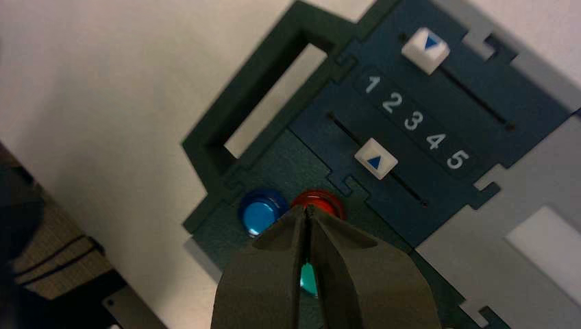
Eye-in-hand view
Is the distance from the camera to the surface at (279, 68) smaller than the distance from the camera to the surface at (19, 237)? Reply YES or NO. Answer: YES.
Tell me: the surface at (268, 306) or the surface at (424, 225), which is nearer the camera? Tell me briefly. Answer: The closer one is the surface at (268, 306).
The surface at (182, 24) and the surface at (404, 279): which of them is farther from the lens? Tell me briefly. Answer: The surface at (182, 24) is further.
Has the surface at (81, 83) got more than 45 cm of space between it and the camera? Reply YES or NO. Answer: NO.
What is the true 3D distance from the surface at (424, 225) to the surface at (279, 68)? Give it in cm. Round it. Tell me briefly. Answer: About 12 cm.
What is the direct line distance between the surface at (268, 306) and the surface at (81, 83)? Give it in cm. Round it. Tell me briefly. Answer: ~36 cm
How far are the surface at (182, 24) and the surface at (404, 279) from each other? Give it in cm. Round it. Tell me briefly. Answer: The distance is about 29 cm.
